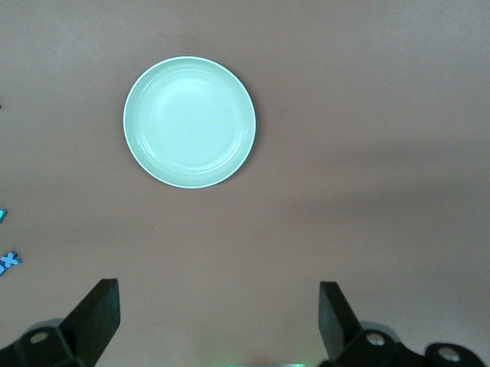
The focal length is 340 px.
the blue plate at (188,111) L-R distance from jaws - 7 cm left
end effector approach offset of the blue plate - 38 cm
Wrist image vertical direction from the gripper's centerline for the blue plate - Up
